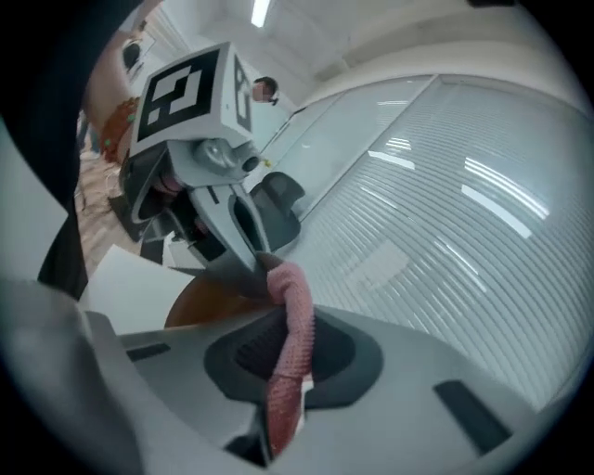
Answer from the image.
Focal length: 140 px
Prompt: Nearer to camera: the point at <386, 127>, or the point at <342, 295>?
Response: The point at <342, 295>

Prompt: Need the farther of the point at <329, 275> and the point at <190, 242> from the camera.
Response: The point at <329, 275>

Prompt: Depth ordering question: the point at <318, 121> in front of the point at <293, 210> relative to the camera?
Response: No

Prompt: If you measured straight from the point at <226, 210> to the point at <329, 275> with a ruler, what would you get? In millimetres, please. A rough figure will do.
Response: 456 millimetres

